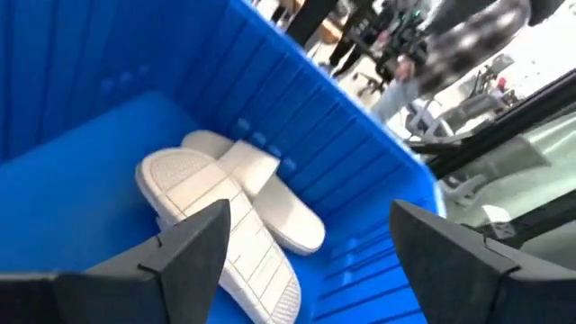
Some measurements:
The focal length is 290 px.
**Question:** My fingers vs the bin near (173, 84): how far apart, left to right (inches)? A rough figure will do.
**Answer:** left by 8 inches

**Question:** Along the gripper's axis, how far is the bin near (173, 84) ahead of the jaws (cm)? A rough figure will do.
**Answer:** 37 centimetres

